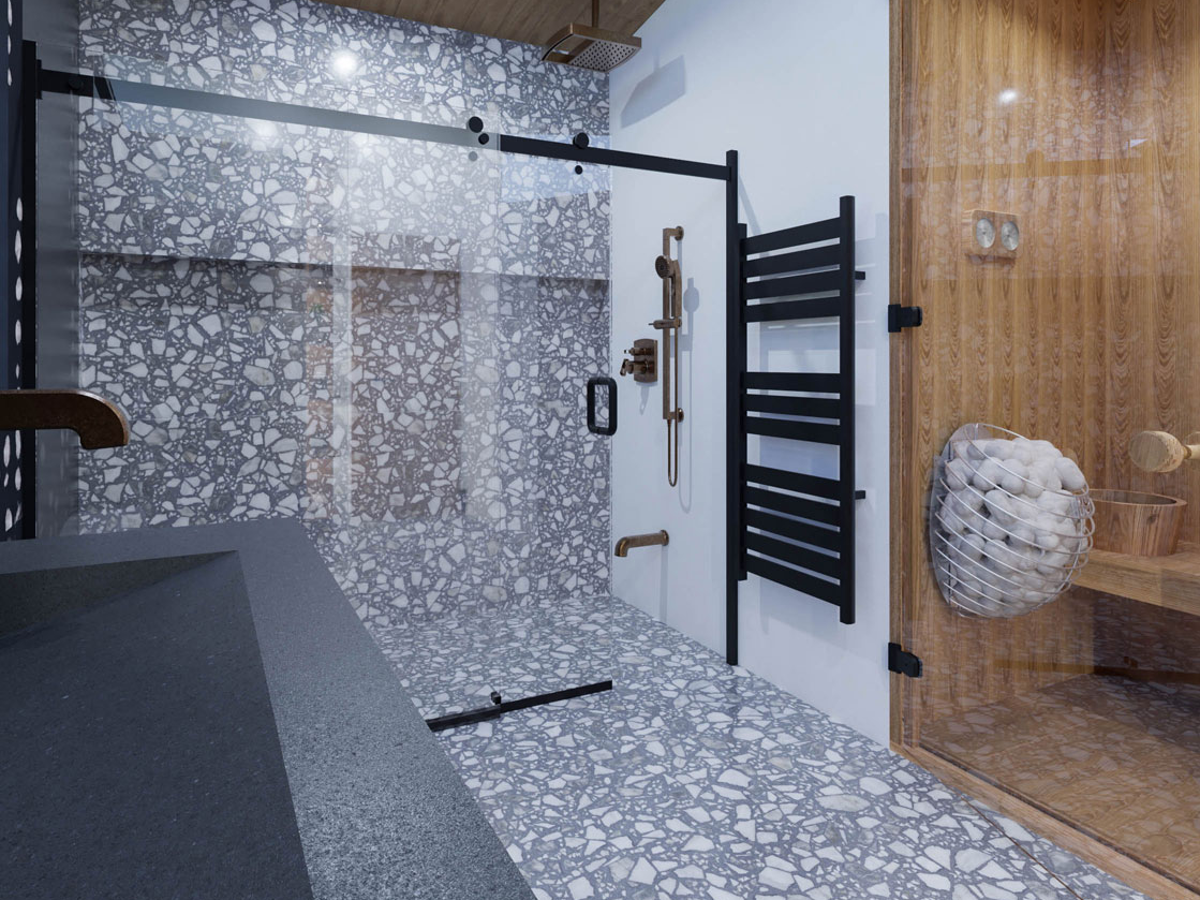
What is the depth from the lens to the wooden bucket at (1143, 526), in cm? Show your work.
Edges: (1089, 492), (1184, 504)
Physical span across the line of sight ≈ 17.8 cm
Span in the image = √((1184 - 1089)² + (504 - 492)²) = 96 px
Focal length ≈ 760 px
Depth = focal length · physical span / span in the image = 760 · 17.8 / 96 = 140.9 cm
